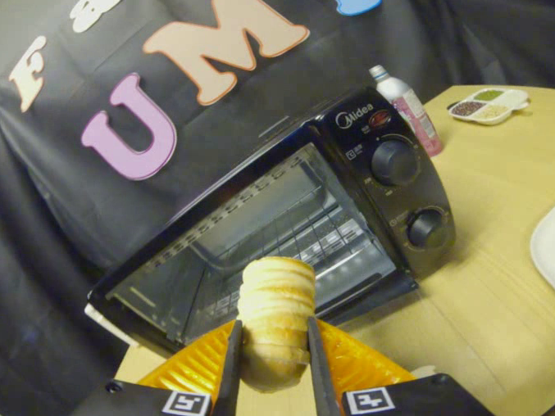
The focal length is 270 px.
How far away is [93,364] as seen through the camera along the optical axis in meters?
0.508

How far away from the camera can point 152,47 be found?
1.743ft

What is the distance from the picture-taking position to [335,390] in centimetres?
6.9

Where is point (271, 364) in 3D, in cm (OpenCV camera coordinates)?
(-0.3, 8.4, 10.5)

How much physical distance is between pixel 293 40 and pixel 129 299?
679mm

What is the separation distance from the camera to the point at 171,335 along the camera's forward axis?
9.48 inches

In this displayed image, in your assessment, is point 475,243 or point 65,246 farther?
point 65,246

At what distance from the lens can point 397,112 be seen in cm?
16.6

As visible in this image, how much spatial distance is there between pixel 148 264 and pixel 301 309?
14.0cm

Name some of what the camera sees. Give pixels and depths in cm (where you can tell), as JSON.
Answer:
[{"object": "bread roll", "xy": [275, 323], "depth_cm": 12.5}, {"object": "toaster oven", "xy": [286, 225]}, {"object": "pink bottle", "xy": [415, 115], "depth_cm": 36.5}, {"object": "small divided dish", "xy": [490, 105]}, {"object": "wooden table", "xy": [507, 305]}]

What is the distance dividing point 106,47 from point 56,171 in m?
0.520

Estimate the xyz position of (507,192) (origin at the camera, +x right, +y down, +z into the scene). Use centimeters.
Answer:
(28.5, -2.7, 24.1)

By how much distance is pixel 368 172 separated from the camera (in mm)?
180

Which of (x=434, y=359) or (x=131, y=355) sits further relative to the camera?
(x=131, y=355)

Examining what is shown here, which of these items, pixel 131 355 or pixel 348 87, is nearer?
pixel 131 355

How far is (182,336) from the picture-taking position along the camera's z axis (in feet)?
0.827

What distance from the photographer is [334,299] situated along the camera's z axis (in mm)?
240

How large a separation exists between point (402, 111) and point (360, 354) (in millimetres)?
407
